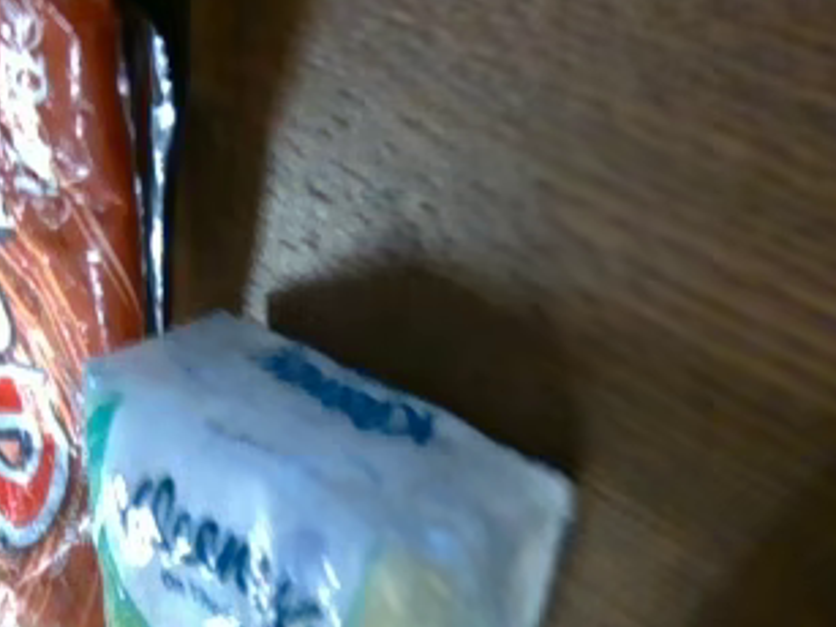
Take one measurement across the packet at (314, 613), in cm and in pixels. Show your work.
Physical size ≈ 5.1 cm
Edge pixels: (106, 611), (539, 617)
Size in pixels = sqrt((539 - 106)^2 + (617 - 611)^2) = 433 px
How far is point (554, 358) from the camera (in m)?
0.092
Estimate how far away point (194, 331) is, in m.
0.109
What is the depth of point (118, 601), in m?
0.105
